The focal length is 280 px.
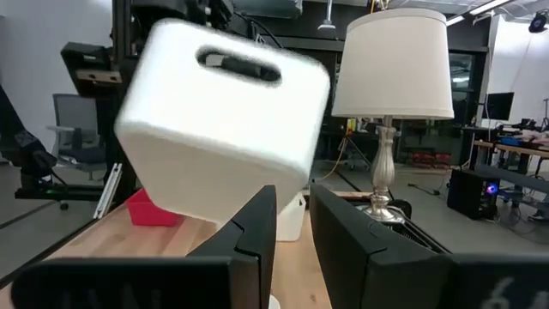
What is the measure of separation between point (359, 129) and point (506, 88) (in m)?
2.427

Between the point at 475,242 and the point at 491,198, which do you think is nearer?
the point at 475,242

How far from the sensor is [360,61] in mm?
585

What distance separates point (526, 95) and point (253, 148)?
5.907 m

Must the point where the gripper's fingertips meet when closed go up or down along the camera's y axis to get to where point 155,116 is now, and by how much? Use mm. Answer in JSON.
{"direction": "up", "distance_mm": 40}

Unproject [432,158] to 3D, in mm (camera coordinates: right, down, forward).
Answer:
(2996, 76, 5223)

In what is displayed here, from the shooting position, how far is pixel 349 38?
62.1 cm

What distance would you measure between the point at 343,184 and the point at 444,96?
3.549 m

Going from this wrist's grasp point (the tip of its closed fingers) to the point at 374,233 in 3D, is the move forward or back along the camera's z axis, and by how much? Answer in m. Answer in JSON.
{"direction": "back", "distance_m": 0.040}

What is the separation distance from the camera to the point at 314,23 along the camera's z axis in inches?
203.11

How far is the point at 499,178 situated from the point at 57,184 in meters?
3.969

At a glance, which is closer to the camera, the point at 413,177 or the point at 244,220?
the point at 244,220

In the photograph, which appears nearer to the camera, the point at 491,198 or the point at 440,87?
the point at 440,87

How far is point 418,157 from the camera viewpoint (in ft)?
17.296

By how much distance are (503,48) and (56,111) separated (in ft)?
21.820

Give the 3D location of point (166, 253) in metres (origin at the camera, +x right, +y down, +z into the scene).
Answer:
(-0.196, 0.184, 0.518)

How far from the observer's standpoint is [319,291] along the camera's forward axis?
433mm

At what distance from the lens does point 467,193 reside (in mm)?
3286

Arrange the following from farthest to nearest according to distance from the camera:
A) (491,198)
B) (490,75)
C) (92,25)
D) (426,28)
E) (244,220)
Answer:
(490,75) → (92,25) → (491,198) → (426,28) → (244,220)

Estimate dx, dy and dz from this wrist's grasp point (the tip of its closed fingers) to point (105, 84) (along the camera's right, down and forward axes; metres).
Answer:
(-0.179, -0.089, 0.171)

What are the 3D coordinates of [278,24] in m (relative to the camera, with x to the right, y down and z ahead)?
(0.107, -2.396, 5.170)

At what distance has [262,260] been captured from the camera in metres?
0.064

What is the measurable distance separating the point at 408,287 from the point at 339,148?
197.73 inches

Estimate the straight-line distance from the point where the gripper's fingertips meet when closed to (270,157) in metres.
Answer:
0.058

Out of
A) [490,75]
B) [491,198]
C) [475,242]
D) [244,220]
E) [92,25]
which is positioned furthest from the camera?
[490,75]

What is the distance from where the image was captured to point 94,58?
0.858 feet

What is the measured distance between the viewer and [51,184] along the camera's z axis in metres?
0.788
